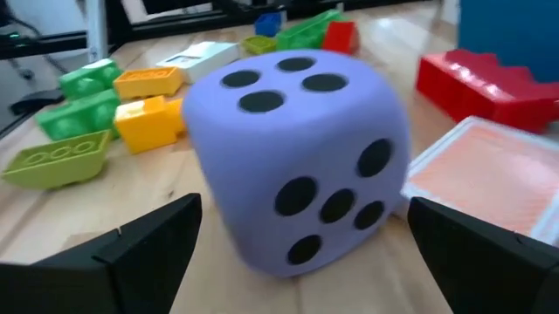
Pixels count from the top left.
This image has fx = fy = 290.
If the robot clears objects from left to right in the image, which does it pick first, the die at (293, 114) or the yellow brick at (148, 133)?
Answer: the yellow brick
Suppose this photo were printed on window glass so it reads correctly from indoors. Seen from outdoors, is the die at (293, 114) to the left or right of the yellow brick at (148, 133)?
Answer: left
